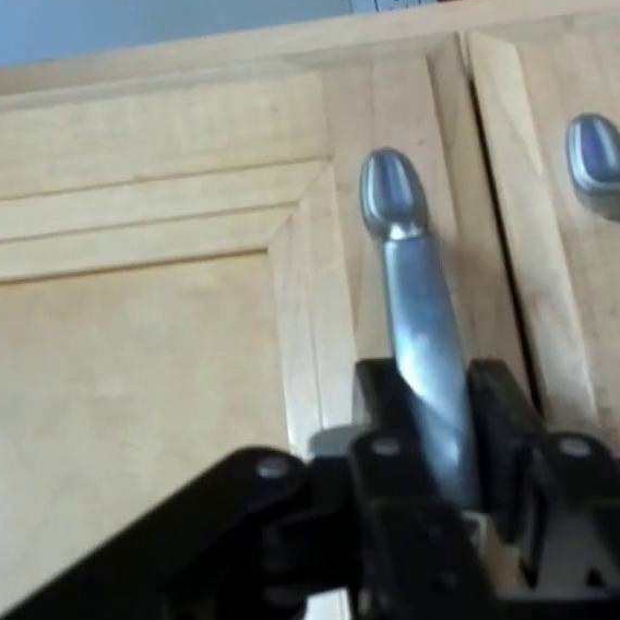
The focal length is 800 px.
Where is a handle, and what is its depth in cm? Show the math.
Pixel: (425, 334)
Edge pixels: (391, 337), (455, 323)
Apparent size = √((455 − 391)² + (337 − 323)²) = 66 px
Actual size ≈ 1.4 cm
Distance from the camera = focal length × actual size / apparent size = 800 × 1.4 / 66 = 17.0 cm
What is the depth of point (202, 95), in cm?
22.5
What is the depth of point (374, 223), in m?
0.195
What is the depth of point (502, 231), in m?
0.212
